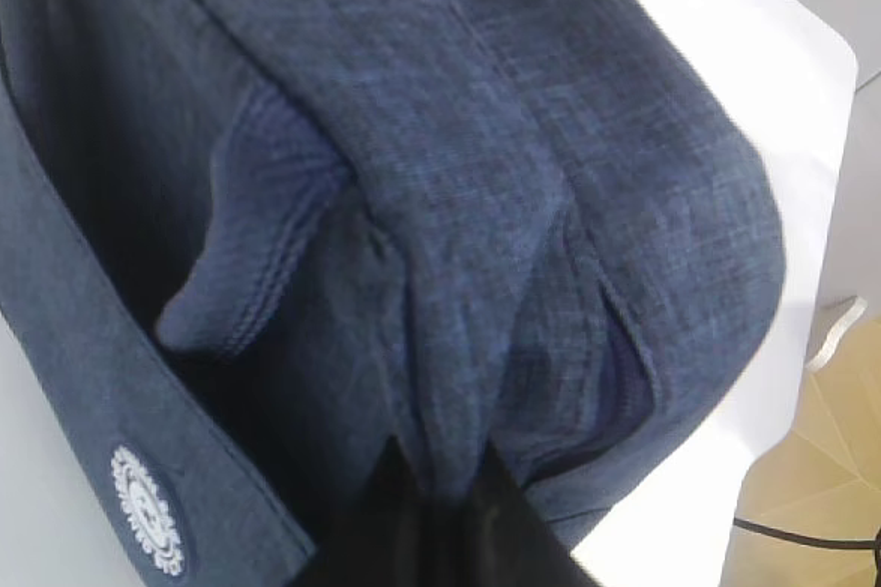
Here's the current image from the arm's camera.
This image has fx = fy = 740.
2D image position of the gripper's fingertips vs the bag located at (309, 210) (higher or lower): Lower.
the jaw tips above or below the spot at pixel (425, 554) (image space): Above.
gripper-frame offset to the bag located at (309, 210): 2 cm left, then 5 cm up, then 0 cm back.
